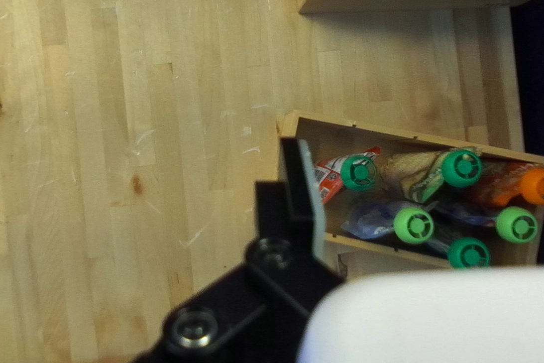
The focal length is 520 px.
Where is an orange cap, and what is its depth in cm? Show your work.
Pixel: (541, 184)
Opposite edges: (541, 168), (541, 204)
Apparent span = 204 − 168 = 36 px
Physical span ≈ 3.2 cm
Distance = focal length × physical span ÷ apparent span = 520 × 3.2 ÷ 36 = 46.2 cm
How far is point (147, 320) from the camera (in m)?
0.588
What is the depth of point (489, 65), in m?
0.627
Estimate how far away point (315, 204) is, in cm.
12.8
